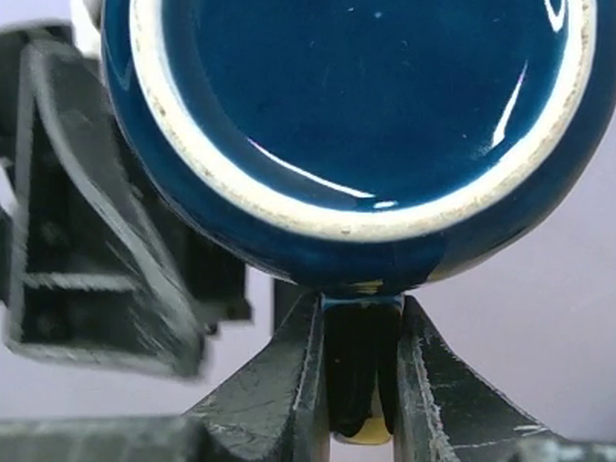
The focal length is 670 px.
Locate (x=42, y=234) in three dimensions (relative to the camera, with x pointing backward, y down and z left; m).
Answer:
(-0.220, 0.001, 0.084)

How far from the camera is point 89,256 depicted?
0.22m

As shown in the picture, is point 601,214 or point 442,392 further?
point 601,214

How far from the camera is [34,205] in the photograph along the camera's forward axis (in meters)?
0.22

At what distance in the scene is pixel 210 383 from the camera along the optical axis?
1.969 ft

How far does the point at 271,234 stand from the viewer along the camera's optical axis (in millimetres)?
103

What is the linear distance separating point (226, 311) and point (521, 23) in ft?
0.65

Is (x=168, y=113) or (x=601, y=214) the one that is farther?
(x=601, y=214)

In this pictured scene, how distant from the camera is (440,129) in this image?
106 millimetres

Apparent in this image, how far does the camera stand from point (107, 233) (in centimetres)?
20.9

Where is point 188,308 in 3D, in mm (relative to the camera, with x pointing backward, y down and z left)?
(-176, 20, 30)

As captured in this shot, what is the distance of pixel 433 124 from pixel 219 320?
0.19 metres

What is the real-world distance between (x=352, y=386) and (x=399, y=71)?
5.6 cm

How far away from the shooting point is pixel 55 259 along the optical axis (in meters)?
0.22

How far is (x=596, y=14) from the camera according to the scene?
0.10 metres

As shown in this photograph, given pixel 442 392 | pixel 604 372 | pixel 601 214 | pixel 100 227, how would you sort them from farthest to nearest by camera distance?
1. pixel 604 372
2. pixel 601 214
3. pixel 100 227
4. pixel 442 392

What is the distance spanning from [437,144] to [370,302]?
0.03 m

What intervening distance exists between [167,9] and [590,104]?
0.228 ft

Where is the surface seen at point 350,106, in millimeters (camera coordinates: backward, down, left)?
(-109, -21, -7)

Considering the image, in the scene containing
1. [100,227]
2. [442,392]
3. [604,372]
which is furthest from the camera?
[604,372]

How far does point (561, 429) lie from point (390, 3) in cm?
64.1

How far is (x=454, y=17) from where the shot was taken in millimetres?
108
